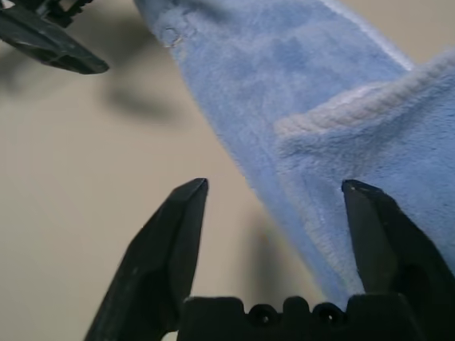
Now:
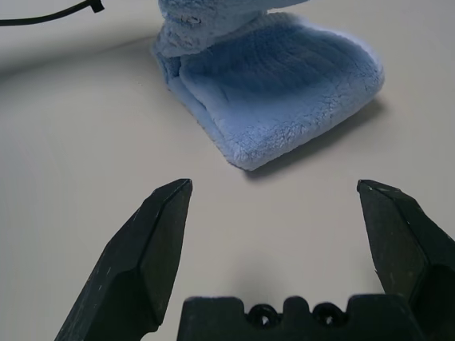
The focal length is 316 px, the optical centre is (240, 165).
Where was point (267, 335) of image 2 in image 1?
on the gripper
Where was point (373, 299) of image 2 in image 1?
on the gripper
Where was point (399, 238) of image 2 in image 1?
on the gripper
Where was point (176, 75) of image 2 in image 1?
moved
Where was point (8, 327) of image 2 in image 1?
out of view
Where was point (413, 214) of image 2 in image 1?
on the gripper
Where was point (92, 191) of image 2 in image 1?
out of view
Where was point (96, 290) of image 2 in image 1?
on the gripper
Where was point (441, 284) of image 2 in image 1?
on the gripper
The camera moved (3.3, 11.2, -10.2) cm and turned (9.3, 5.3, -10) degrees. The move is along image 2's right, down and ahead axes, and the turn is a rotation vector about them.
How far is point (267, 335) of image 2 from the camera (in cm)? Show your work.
Same point in image 1: it moves with the camera, so can't triangulate
Depth ~ 5.9 cm
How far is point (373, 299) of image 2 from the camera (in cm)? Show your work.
Same point in image 1: it moves with the camera, so can't triangulate
Depth ~ 6.4 cm
